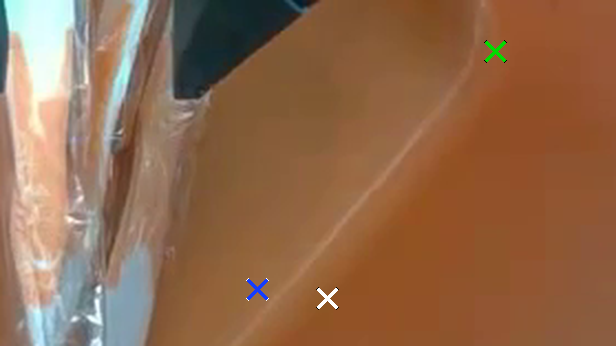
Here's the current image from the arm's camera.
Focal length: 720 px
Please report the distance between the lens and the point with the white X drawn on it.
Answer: approx. 17.9 cm
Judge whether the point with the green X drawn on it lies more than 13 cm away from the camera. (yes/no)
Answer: yes
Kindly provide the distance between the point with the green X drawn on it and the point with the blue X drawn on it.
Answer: approx. 8.2 cm
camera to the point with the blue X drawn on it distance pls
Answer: approx. 18.5 cm
